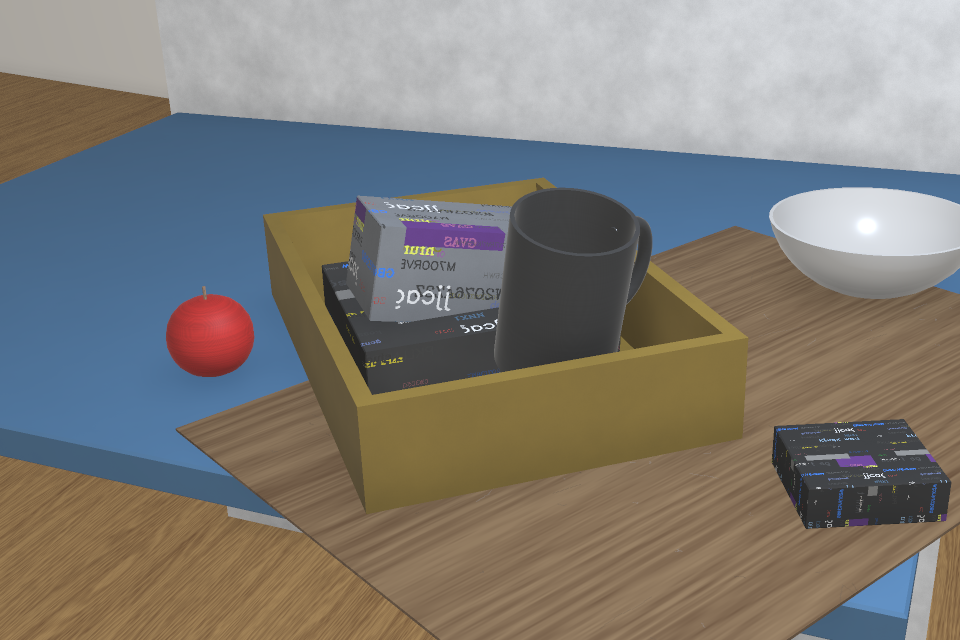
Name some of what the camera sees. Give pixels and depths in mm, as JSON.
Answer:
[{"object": "bowl", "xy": [870, 233], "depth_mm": 1108}, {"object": "mug", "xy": [567, 286], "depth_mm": 747}]

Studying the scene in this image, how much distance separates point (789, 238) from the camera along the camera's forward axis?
100.8cm

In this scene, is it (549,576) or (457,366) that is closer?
(549,576)

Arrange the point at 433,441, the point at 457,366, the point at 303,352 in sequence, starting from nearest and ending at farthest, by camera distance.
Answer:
the point at 433,441
the point at 457,366
the point at 303,352

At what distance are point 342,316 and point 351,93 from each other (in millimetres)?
761

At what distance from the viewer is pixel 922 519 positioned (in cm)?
71.8

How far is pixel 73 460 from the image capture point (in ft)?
2.825

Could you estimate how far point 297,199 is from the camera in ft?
4.383

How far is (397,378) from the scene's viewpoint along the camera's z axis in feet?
2.777

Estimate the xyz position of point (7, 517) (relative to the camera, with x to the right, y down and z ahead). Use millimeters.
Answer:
(-788, 329, 2021)

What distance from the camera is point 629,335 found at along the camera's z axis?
0.950 meters

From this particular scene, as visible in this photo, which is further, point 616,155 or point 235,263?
point 616,155

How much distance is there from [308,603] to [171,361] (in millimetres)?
898

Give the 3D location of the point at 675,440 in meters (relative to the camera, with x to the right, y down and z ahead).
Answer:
(0.129, 0.080, 0.802)

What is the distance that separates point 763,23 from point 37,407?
2.892 feet

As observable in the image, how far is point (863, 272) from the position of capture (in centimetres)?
97.5

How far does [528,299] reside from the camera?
764 mm

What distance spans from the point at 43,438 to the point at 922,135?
3.176ft
